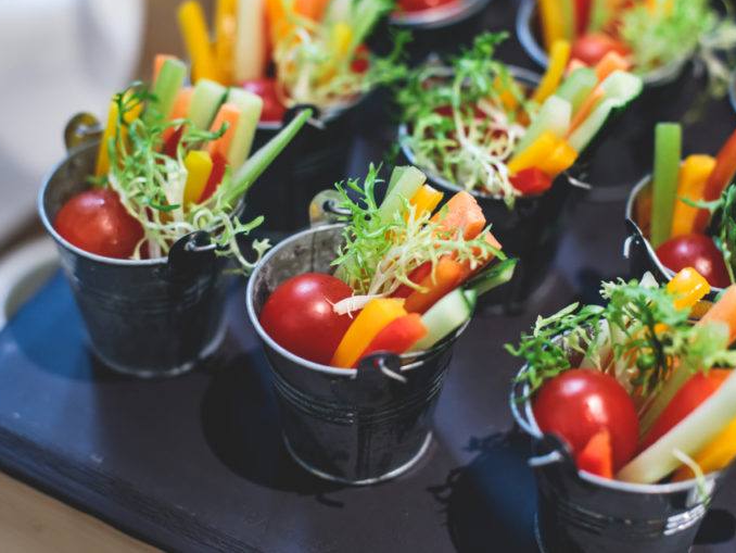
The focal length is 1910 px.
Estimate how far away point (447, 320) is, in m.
0.61
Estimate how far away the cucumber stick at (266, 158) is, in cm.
67.7
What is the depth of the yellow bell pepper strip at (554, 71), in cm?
72.9
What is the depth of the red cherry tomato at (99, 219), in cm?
66.7
